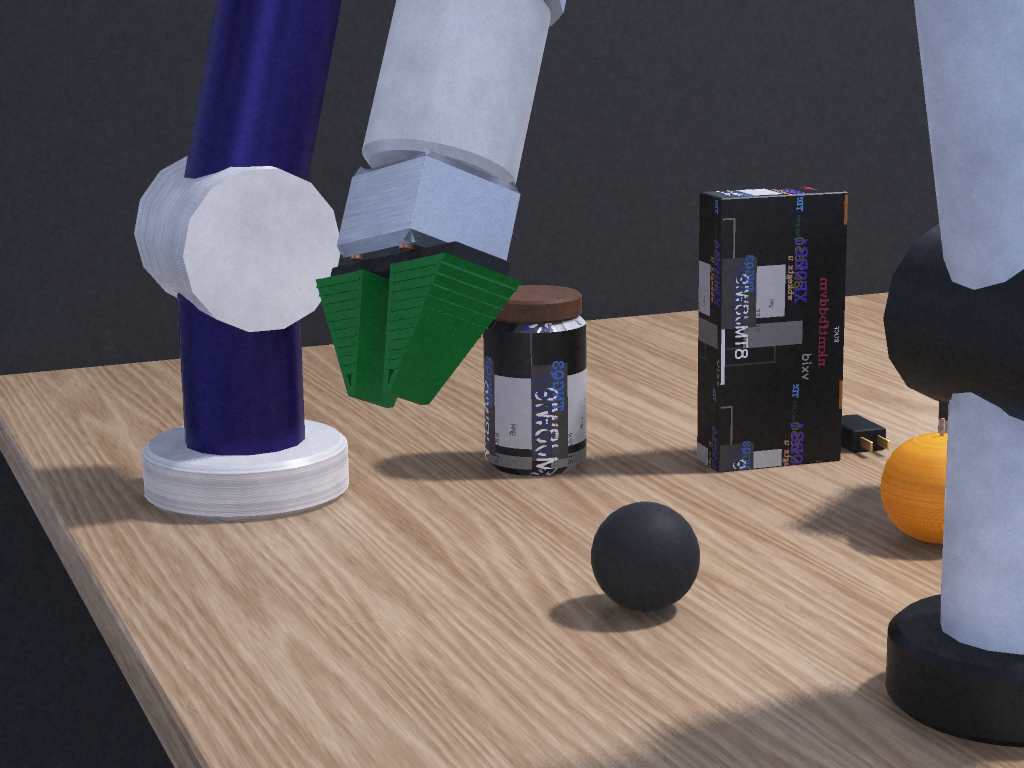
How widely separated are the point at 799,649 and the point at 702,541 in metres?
0.175

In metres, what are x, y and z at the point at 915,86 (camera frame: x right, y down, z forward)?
(0.395, -0.291, 1.809)

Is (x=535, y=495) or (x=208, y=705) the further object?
(x=535, y=495)

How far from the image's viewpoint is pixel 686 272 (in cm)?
175.5

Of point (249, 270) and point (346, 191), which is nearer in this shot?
point (249, 270)

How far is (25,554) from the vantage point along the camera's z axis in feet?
5.145

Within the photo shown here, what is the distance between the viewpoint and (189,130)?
5.077ft

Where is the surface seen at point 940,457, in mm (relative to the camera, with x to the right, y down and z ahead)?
(241, 41, 1039)

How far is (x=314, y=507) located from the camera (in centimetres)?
114.3

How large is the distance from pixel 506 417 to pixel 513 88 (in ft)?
1.851

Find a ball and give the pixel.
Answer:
(645, 556)

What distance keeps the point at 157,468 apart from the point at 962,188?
0.566 m

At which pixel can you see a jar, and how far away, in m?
(536, 383), 1.194 m

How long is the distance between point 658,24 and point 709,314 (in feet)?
1.839

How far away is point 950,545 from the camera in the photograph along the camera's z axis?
2.685 ft

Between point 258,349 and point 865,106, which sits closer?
point 258,349

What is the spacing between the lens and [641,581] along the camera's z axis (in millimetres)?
934

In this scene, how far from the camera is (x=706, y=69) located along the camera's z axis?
1.719 meters

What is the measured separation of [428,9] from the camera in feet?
2.144
